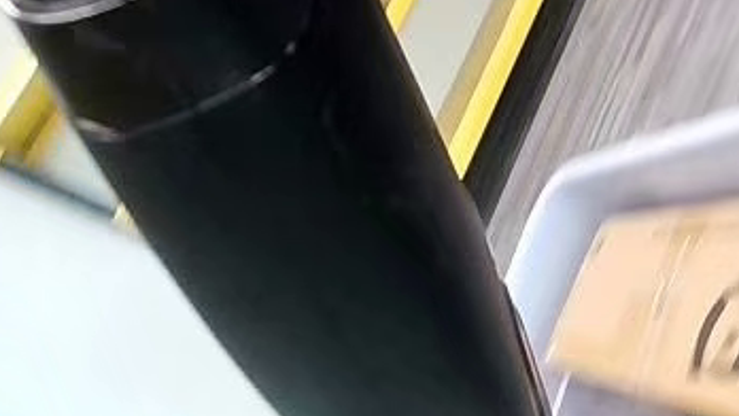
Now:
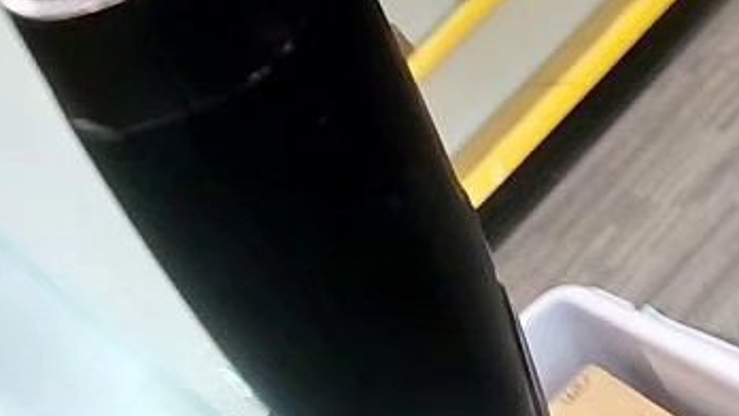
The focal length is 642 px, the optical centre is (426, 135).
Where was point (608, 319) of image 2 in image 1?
[606, 170]
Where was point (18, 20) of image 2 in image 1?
on the gripper
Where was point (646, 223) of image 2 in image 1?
hidden
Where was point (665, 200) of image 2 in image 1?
[608, 141]
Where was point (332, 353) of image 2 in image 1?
on the gripper
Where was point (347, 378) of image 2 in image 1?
on the gripper
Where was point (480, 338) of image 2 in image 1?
on the gripper
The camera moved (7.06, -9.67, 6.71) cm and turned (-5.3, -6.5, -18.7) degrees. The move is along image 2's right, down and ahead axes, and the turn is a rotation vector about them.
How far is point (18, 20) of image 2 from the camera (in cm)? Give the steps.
Same point in image 1: it moves with the camera, so can't triangulate
Depth by eye ~ 5.0 cm
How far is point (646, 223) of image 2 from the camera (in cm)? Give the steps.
Same point in image 1: hidden, so can't triangulate
Depth by eye ~ 134.7 cm
